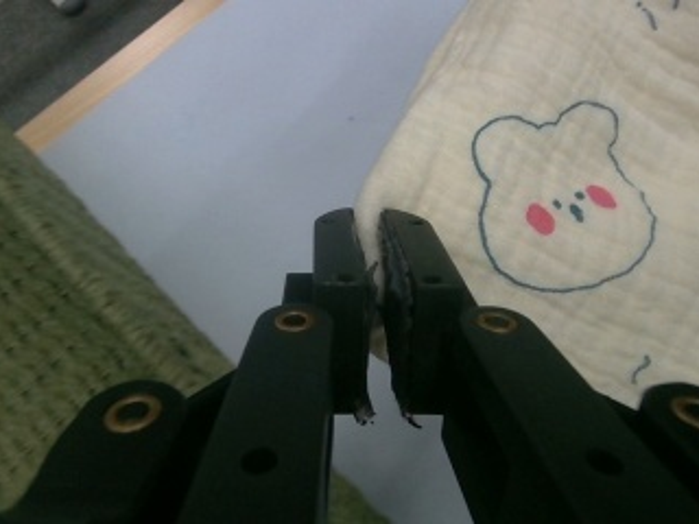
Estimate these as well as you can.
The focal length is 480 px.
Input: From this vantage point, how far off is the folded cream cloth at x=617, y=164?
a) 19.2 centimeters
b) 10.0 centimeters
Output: a) 19.2 centimeters
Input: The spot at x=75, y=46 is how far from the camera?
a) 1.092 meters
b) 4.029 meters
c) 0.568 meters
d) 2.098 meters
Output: a) 1.092 meters
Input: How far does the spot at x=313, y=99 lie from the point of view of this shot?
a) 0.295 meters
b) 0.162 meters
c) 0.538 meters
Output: a) 0.295 meters
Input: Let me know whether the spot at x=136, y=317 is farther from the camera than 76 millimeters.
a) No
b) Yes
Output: b) Yes
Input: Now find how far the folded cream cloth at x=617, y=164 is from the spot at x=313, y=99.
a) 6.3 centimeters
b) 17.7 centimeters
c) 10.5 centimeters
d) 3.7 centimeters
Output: b) 17.7 centimeters
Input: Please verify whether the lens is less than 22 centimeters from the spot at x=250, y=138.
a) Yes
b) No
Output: b) No
